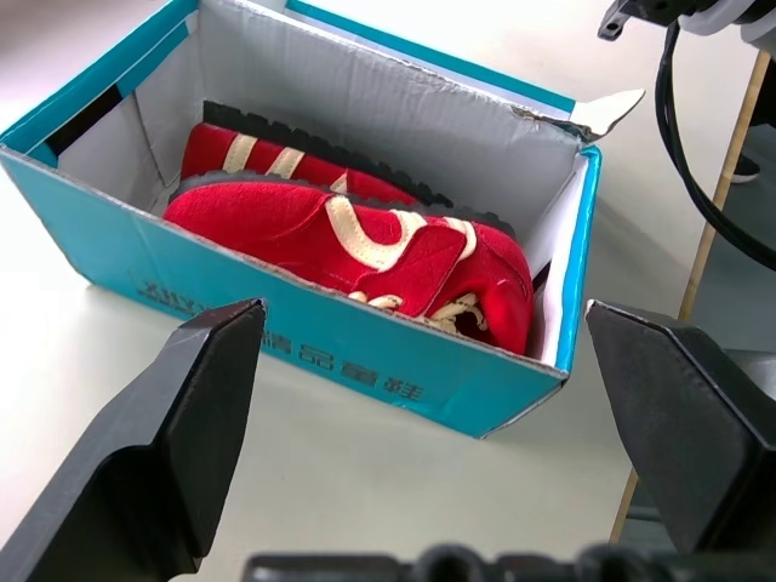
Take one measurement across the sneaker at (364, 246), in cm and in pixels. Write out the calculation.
Real span ≈ 13.9 cm
Edges: (182, 189), (533, 299)
Span in the image = √((533 − 182)² + (299 − 189)²) = 368 px
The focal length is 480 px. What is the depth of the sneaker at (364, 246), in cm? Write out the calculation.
Distance from the camera = focal length × real span ÷ span in the image = 480 × 13.9 ÷ 368 = 18.1 cm
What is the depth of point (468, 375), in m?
0.16
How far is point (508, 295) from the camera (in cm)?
17.2
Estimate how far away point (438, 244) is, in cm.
17.6
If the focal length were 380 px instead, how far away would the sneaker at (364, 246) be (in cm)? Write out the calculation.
Distance from the camera = focal length × real span ÷ span in the image = 380 × 13.9 ÷ 368 = 14.4 cm
